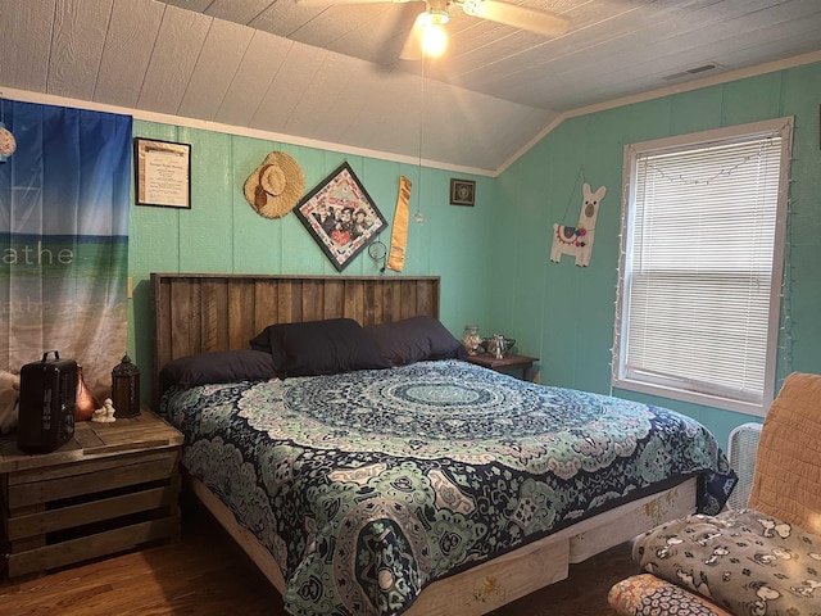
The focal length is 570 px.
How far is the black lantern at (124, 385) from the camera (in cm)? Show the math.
Endpoints: (126, 353), (126, 418)
True size: about 31.6 cm
Apparent size = 418 - 353 = 65 px
Distance = focal length * true size / apparent size = 570 * 31.6 / 65 = 277.1 cm
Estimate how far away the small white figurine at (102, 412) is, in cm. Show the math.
Endpoints: (90, 419), (116, 419)
True size: about 12.1 cm
Apparent size = 116 - 90 = 26 px
Distance = focal length * true size / apparent size = 570 * 12.1 / 26 = 265.3 cm
